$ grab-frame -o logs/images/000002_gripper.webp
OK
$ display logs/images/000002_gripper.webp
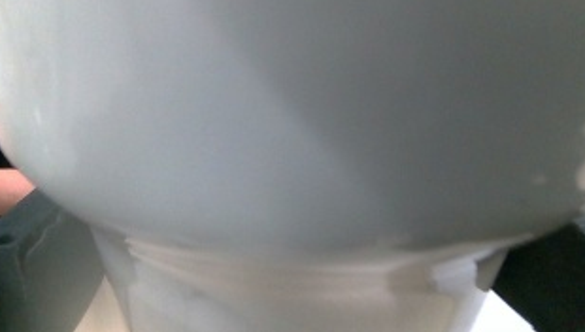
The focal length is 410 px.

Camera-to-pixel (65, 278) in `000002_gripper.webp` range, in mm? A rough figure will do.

71

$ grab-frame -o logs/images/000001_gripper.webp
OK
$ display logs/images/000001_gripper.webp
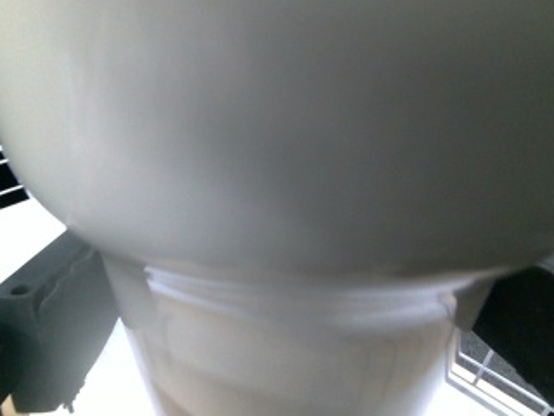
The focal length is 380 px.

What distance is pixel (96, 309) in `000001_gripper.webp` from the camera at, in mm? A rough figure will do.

76

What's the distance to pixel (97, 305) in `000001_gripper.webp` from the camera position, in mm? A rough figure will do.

76

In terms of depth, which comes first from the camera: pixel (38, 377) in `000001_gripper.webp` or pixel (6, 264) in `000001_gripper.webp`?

pixel (38, 377) in `000001_gripper.webp`

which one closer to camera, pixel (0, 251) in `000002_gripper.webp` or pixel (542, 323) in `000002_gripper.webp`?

pixel (0, 251) in `000002_gripper.webp`

